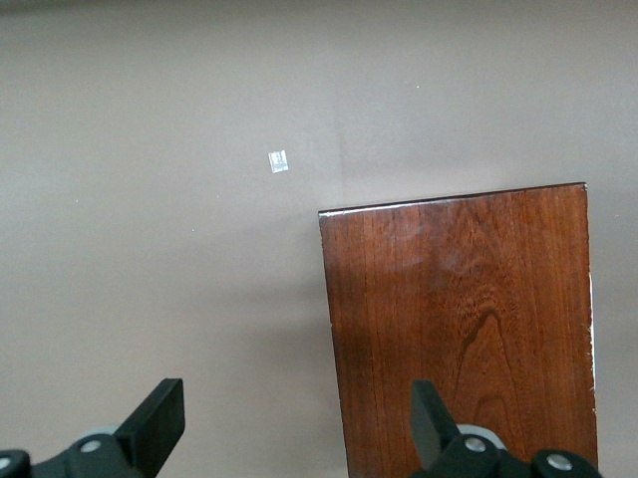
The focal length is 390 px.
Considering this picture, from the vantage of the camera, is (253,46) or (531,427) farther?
(253,46)

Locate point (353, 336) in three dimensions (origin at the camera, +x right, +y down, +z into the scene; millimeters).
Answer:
(31, 91, 379)

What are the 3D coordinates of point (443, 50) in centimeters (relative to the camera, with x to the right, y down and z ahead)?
(17.3, -27.6, 54.8)

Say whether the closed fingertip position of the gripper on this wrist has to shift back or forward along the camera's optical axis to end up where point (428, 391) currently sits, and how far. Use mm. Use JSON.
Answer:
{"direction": "back", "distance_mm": 32}

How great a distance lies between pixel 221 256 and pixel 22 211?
1.025ft

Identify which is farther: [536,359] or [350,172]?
[350,172]

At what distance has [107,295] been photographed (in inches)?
23.44

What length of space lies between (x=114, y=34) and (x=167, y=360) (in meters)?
0.49

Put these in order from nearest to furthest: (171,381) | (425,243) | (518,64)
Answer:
1. (171,381)
2. (425,243)
3. (518,64)

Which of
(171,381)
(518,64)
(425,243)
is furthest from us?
(518,64)

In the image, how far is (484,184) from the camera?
1.860 feet

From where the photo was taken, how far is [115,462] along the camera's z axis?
9.9 cm

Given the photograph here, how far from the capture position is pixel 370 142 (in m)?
0.56

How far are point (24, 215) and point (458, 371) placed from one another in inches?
25.42

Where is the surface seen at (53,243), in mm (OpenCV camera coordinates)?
(-413, 0, 588)

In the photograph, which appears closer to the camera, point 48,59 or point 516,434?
point 516,434

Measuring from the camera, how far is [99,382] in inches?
24.05

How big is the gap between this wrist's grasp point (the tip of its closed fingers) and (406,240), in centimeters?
23.1

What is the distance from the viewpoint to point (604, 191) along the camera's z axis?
0.56 m

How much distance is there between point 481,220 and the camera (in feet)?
1.20

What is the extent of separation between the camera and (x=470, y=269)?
370mm

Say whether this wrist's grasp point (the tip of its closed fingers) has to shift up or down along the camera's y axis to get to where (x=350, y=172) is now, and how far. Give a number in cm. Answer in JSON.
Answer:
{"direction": "up", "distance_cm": 16.6}

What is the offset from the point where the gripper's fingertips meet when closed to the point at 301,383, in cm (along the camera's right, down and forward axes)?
(-2.2, 15.8, 43.9)

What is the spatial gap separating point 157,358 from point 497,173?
23.32 inches

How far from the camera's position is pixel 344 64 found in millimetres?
552

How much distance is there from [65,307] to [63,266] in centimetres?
6.5

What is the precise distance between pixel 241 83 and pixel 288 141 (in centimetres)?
10.8
